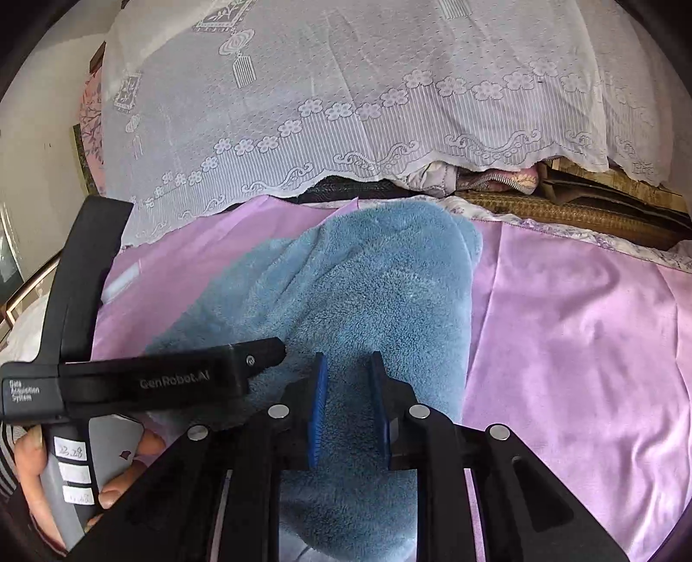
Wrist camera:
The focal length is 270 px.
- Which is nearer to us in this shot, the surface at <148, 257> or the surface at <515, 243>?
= surface at <515, 243>
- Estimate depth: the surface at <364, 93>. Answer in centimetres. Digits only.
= 39.6
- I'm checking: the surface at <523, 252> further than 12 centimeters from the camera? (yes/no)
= Yes.
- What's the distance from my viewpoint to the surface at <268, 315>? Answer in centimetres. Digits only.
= 15.9
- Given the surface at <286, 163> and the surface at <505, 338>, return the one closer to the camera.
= surface at <505, 338>
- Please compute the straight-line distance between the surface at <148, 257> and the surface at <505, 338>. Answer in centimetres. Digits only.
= 64.0
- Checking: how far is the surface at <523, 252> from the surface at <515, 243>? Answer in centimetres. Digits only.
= 1.7
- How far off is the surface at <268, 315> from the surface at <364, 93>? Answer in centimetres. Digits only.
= 46.4
